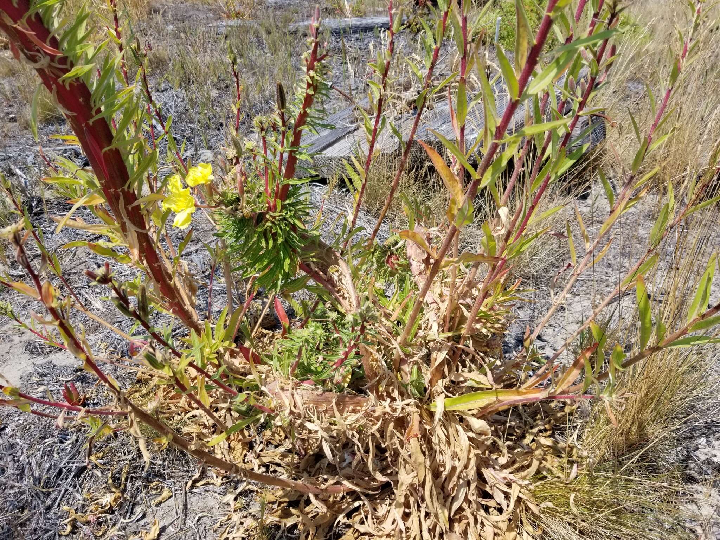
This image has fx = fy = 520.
Guess how far the narrow lanceolate leaf located at (488, 398) is from the lens. Give it in cm. Use a full sentence.
Answer: In camera coordinates, the narrow lanceolate leaf located at (488, 398) has a depth of 49.2 cm.
Tell me if the reddish-purple stalk located at (531, 210) is beyond 20 cm from the camera. (yes/no)
Answer: Yes.
Determine whether the point at (715, 416) is located at a distance greater than 100 cm from the camera. (yes/no)
Answer: No.
What's the depth of the point at (50, 439) in this frame? Give it in cm. Use a full sentence.
Answer: The point at (50, 439) is at a depth of 62.0 cm.
Quick check: how far is the point at (316, 76) from the narrow lanceolate leaf located at (488, 398)? Give it in cm. Use a full sentence.
Answer: distance from the point at (316, 76) to the narrow lanceolate leaf located at (488, 398) is roughly 32.8 cm
Tell me if the point at (316, 76) is nearer to the camera than 70 cm. (yes/no)
Answer: Yes.
Depth to the point at (546, 451), please. Give it in cm. Use a full sentence.
Answer: Along the camera's viewing axis, the point at (546, 451) is 61.5 cm out.
